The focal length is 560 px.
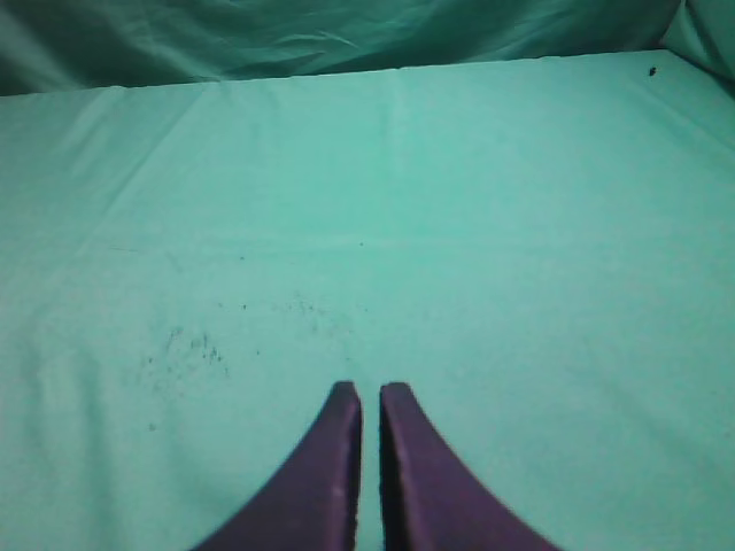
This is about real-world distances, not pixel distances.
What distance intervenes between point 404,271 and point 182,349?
5.71 inches

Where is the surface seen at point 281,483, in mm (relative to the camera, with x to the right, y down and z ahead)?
(-12, 31, 76)

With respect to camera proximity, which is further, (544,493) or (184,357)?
(184,357)

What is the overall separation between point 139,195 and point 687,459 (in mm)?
440

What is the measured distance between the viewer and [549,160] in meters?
0.462

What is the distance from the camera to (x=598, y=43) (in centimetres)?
65.1

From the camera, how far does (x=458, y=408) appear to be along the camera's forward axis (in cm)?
28.0

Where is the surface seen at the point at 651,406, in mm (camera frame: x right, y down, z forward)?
(133, 72, 269)

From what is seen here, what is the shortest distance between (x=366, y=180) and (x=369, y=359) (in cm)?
19.8

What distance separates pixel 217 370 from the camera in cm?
31.7

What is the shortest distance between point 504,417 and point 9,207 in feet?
1.519

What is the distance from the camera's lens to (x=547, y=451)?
0.842 ft

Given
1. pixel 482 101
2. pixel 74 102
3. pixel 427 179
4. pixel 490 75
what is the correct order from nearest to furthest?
pixel 427 179 < pixel 482 101 < pixel 490 75 < pixel 74 102

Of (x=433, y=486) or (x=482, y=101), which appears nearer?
(x=433, y=486)

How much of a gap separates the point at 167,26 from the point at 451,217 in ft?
1.658

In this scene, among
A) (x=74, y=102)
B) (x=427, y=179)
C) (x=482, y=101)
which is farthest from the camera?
(x=74, y=102)

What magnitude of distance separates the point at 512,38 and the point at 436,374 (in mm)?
499

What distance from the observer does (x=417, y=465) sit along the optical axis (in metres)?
0.083

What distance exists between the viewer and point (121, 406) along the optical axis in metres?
0.304

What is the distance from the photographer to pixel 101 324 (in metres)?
0.360

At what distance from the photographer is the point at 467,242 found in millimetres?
385

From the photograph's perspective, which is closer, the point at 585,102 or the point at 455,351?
the point at 455,351

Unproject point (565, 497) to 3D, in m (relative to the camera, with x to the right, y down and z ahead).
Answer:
(0.082, 0.102, 0.239)
